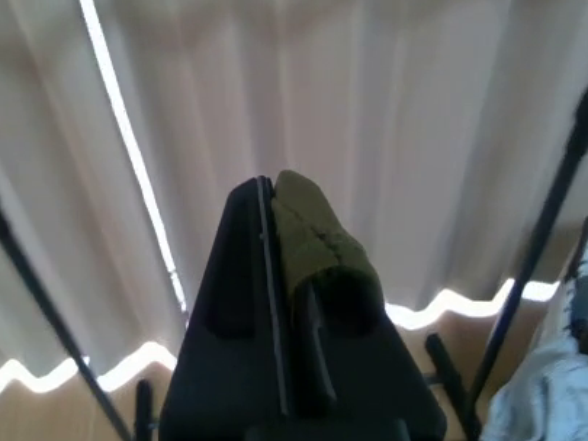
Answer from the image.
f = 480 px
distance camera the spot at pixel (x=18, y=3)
Roughly 60.7 cm
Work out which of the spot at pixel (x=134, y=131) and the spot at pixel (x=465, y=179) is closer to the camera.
The spot at pixel (x=134, y=131)
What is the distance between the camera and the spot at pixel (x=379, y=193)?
Roughly 99.2 cm
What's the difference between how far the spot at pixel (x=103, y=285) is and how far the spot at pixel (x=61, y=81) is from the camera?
Roughly 32.1 cm
